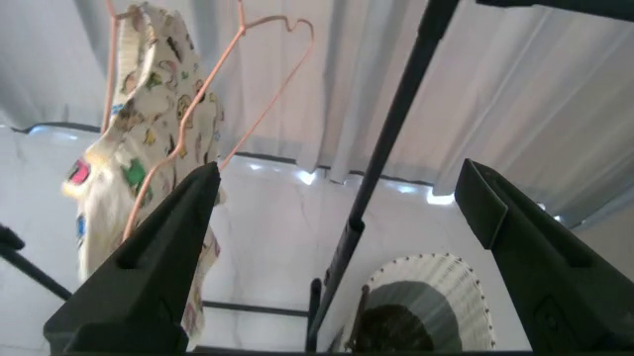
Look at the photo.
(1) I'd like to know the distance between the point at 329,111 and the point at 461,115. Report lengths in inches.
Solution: 19.6 inches
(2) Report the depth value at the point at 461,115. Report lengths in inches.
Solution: 47.5 inches
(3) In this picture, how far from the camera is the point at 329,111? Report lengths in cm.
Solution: 123.9 centimeters
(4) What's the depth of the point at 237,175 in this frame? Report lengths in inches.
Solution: 56.2 inches
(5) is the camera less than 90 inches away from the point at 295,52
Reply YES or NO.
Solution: YES
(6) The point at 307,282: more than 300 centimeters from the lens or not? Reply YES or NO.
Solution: NO
